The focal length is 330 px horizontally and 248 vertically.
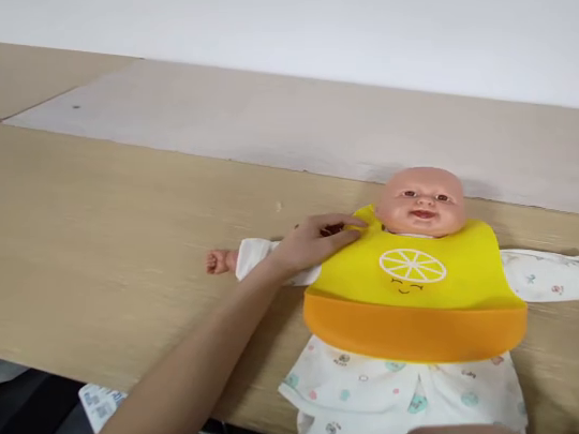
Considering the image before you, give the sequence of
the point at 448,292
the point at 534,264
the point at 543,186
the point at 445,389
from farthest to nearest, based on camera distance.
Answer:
the point at 543,186
the point at 534,264
the point at 448,292
the point at 445,389

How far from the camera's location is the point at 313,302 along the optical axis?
35.4cm

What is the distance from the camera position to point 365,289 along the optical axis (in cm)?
34.4

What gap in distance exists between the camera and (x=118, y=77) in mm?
903

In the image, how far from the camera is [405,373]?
0.290 metres

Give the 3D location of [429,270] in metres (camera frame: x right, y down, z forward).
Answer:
(0.146, 0.076, 0.338)

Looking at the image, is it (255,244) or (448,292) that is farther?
(255,244)

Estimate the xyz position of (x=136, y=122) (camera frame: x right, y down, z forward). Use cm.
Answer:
(-29.5, -25.4, 75.6)

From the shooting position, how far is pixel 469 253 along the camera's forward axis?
34.8cm

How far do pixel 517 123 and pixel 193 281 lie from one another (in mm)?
627

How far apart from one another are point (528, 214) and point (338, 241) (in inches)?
12.12

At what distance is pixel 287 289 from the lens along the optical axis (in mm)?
423

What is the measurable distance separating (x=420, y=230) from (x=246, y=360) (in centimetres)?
25.4

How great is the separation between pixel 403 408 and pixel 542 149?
0.541 metres

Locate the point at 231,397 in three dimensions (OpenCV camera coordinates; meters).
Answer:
(-0.048, 0.226, 0.379)

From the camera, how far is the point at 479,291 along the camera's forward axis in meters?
0.314

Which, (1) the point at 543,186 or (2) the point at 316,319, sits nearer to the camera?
(2) the point at 316,319

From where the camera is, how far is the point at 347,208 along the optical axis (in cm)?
49.9

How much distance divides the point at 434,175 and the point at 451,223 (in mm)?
80

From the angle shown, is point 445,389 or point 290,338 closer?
point 445,389

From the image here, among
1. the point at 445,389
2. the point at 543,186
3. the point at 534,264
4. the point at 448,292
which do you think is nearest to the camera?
the point at 445,389

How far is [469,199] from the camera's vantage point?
1.558ft

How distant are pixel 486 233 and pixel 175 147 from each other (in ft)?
1.911
